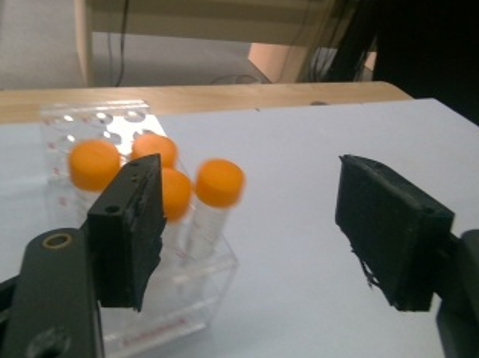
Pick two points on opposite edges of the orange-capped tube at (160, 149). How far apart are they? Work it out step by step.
True size ~ 1.9 cm
Edges: (134, 143), (177, 154)
Size in pixels = sqrt((177 - 134)**2 + (154 - 143)**2) = 44 px
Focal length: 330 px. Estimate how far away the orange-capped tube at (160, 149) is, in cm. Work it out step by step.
Depth = focal length * true size / size in pixels = 330 * 1.9 / 44 = 14.2 cm
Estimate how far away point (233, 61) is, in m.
2.262
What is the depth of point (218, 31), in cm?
155.2
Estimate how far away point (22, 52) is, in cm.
181.1
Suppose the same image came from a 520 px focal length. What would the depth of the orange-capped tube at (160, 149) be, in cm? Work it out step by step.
Depth = focal length * true size / size in pixels = 520 * 1.9 / 44 = 22.5 cm
